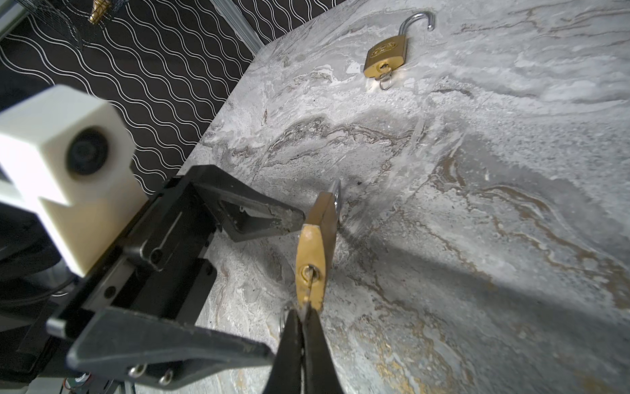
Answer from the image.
<question>Is the camera closer to point [534, 163] than to point [507, 59]? Answer yes or no.</question>
<answer>Yes</answer>
<question>how much further back is point [441, 348] compared to point [288, 351]</question>
<answer>About 66 mm.</answer>
<question>How far does the camera sit from point [361, 361]?</question>
<answer>Roughly 155 mm from the viewpoint.</answer>
<question>Check whether the distance from the camera to point [515, 75] is below 400 mm. Answer yes or no.</question>
<answer>Yes</answer>
